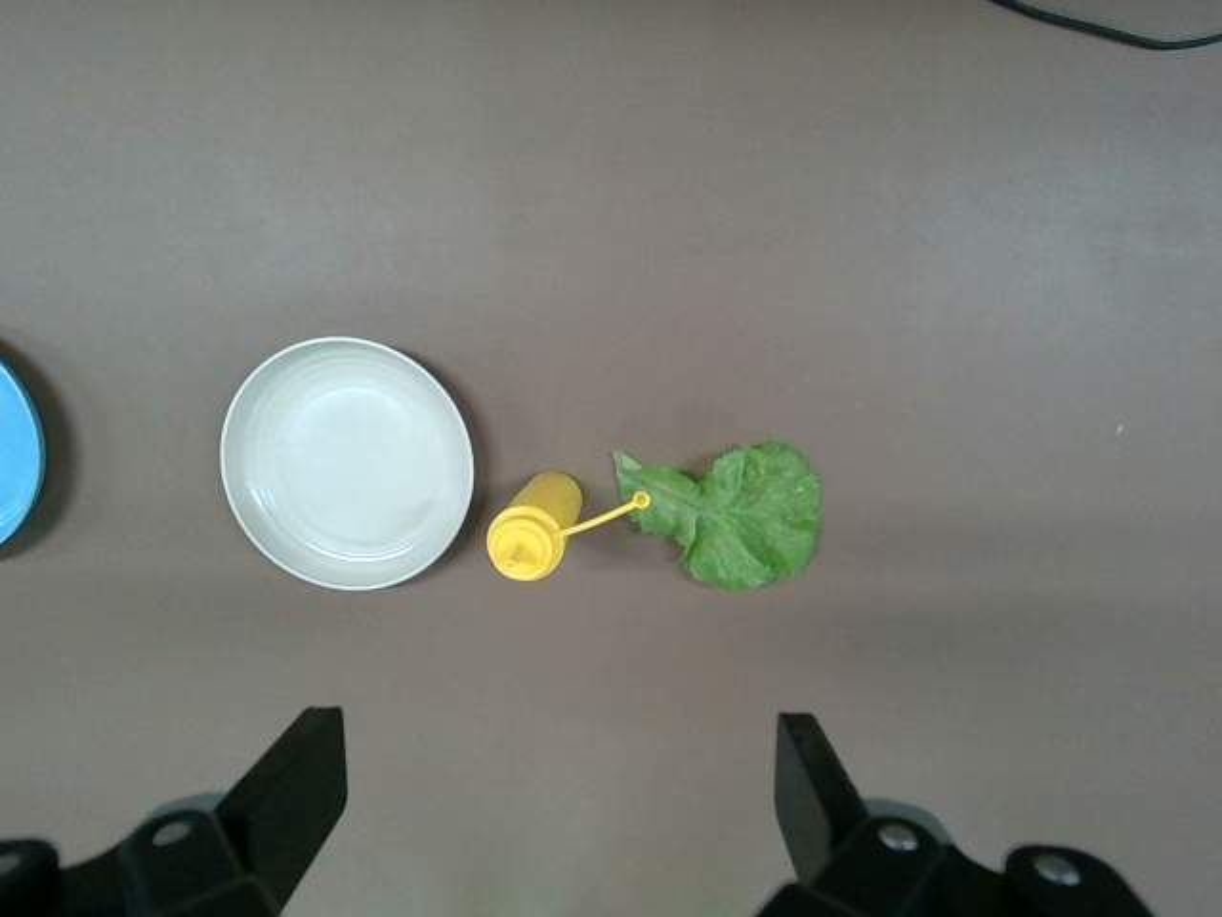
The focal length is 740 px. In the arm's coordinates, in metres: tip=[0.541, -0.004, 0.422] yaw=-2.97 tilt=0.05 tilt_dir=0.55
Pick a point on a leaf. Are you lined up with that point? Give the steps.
Leaf: at (745, 524)
Going straight down, the gripper lands at: (620, 466)
Error right in the image ≈ 0.097 m
Error up in the image ≈ -0.044 m
Image right, in the arm's axes = (cos(yaw), sin(yaw)) = (cos(-2.97), sin(-2.97)) = (-0.985, -0.171)
Image up, in the arm's axes = (-sin(yaw), cos(yaw)) = (0.171, -0.985)
Move = error right · image right + error up · image up = 0.097 · (-0.985, -0.171) + (-0.044) · (0.171, -0.985) = (-0.103, 0.027) m
Target = tip + move = (0.541, -0.004) + (-0.103, 0.027) = (0.438, 0.023) m
Distance to move = √((-0.103)² + 0.027²) = 0.106 m
Lined up (within 0.02 m)? 0.106 ≥ 0.02, so no
